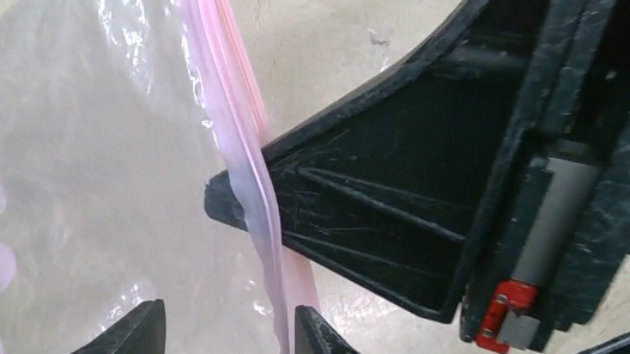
Q: What's the z-distance of the pink zipper at pixel (217,55) from the camera?
A: Approximately 14.1 centimetres.
Q: Tell me the sideways offset of the pink zipper at pixel (217,55) relative to the end effector.
A: 0.3 centimetres to the left to line up with the pink zipper at pixel (217,55).
